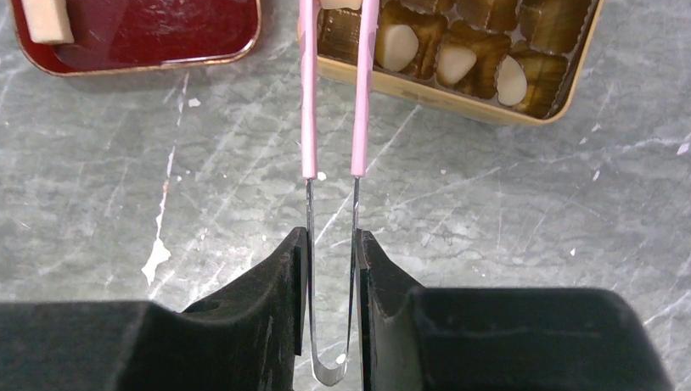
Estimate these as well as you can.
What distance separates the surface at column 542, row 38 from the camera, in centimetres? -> 23.5 centimetres.
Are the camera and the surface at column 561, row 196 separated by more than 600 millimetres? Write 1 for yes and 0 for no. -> 0
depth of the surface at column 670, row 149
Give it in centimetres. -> 30.0 centimetres.
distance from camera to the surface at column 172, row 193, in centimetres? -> 29.2 centimetres.
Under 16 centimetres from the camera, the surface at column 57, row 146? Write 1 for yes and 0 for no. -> 0
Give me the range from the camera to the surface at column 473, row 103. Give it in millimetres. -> 233 millimetres.
